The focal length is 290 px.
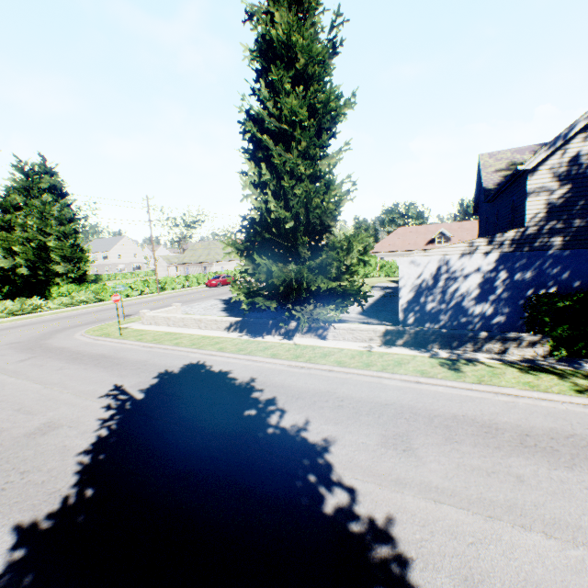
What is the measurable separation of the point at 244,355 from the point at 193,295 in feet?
78.4

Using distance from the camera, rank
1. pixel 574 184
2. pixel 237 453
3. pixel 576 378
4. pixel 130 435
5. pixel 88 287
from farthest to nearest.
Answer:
pixel 88 287 → pixel 574 184 → pixel 576 378 → pixel 130 435 → pixel 237 453

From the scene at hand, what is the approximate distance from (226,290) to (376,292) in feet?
60.1

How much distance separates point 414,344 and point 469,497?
23.6 ft

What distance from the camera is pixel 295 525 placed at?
4.36 m

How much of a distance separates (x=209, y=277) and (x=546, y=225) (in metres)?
42.1

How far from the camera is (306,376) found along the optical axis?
966cm

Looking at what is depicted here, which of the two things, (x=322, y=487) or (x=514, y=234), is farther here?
(x=514, y=234)

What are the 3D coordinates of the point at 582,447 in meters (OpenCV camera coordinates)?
(5.49, 2.93, 5.61)

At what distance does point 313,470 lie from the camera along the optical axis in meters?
5.42

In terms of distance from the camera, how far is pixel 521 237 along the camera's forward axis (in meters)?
12.3

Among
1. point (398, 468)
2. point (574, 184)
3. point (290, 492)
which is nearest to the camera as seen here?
point (290, 492)

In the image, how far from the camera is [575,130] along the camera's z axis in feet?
35.5

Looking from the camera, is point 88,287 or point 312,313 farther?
point 88,287

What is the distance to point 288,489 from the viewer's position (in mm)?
5027

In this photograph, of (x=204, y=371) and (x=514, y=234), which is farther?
(x=514, y=234)

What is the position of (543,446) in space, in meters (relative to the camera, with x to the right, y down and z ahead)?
(4.85, 2.96, 5.71)

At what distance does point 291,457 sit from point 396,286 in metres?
27.7

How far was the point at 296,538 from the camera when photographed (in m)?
4.15

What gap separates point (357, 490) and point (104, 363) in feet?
37.5

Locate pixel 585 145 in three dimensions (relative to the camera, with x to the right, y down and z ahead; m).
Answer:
(10.97, -5.58, 11.05)

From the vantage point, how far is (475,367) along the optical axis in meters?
9.23

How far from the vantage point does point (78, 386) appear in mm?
9906
